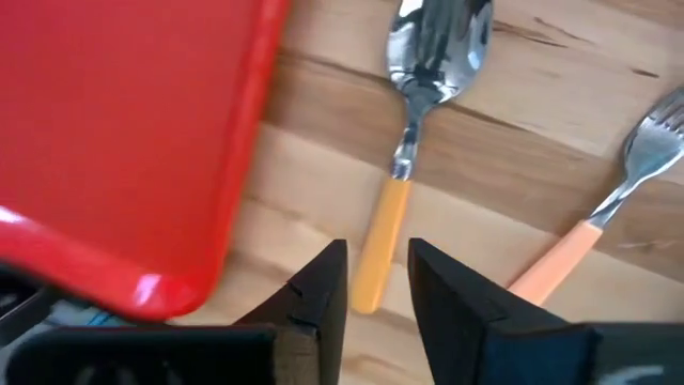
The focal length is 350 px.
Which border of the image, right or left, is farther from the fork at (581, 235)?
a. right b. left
b. left
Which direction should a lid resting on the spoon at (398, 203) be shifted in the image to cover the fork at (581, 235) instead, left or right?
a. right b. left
a. right
